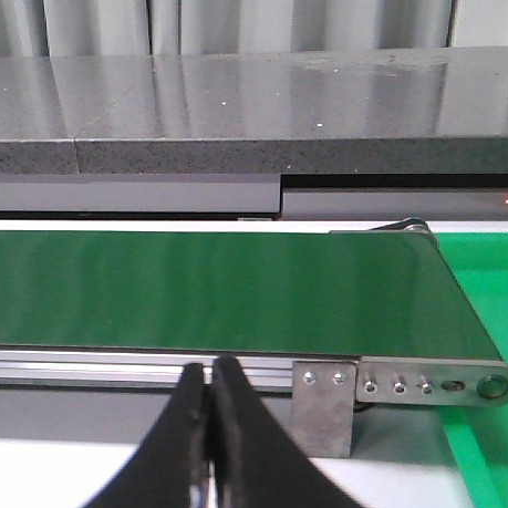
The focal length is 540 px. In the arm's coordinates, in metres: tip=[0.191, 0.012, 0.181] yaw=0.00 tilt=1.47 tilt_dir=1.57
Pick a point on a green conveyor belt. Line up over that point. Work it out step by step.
Green conveyor belt: pixel (144, 288)
Going straight down, the gripper lands: below the image
Offset right in the image ~ -0.047 m
Offset up in the image ~ 0.221 m
Image right, in the arm's axes = (cos(yaw), sin(yaw)) = (cos(0.00), sin(0.00)) = (1.000, 0.000)
Image up, in the arm's axes = (-sin(yaw), cos(yaw)) = (0.000, 1.000)
Move = offset right * image right + offset up * image up = -0.047 * (1.000, 0.000) + 0.221 * (0.000, 1.000) = (-0.047, 0.221) m
New position = tip + move = (0.191, 0.012) + (-0.047, 0.221) = (0.144, 0.233) m
Length of the move = sqrt((-0.047)**2 + 0.221**2) = 0.226 m
Lined up before moving (within 0.02 m)? 0.226 >= 0.02, so no
